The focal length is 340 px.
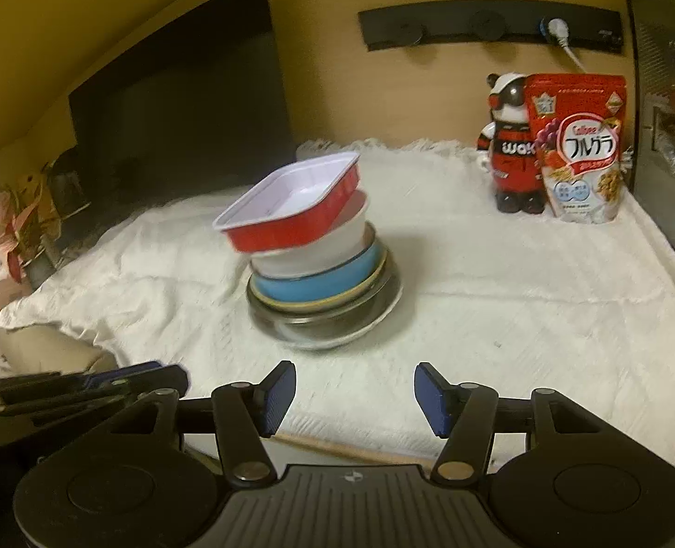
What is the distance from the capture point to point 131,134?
27.97 inches

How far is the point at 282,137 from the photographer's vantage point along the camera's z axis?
0.588 m

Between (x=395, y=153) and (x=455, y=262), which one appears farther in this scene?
(x=395, y=153)

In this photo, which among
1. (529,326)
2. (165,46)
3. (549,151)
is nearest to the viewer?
(529,326)

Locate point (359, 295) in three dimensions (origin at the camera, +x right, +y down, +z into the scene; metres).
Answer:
(0.021, 0.021, 0.333)

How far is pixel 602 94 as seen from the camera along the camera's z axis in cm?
36.7

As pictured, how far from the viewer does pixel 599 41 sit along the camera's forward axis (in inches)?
14.30

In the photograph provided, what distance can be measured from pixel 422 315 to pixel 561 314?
0.542ft

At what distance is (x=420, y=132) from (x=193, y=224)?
487 millimetres

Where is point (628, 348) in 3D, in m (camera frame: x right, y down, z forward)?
(0.304, 0.077, 0.260)

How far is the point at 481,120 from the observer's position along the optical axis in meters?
0.559

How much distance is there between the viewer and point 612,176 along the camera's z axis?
0.411 metres

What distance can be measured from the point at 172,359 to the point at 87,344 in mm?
169

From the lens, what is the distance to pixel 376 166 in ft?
2.064

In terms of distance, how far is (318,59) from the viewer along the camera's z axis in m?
0.591

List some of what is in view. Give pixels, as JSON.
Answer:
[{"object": "plant", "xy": [10, 223]}]

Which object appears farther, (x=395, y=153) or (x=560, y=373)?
(x=395, y=153)

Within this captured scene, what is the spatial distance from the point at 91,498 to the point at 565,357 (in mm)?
368
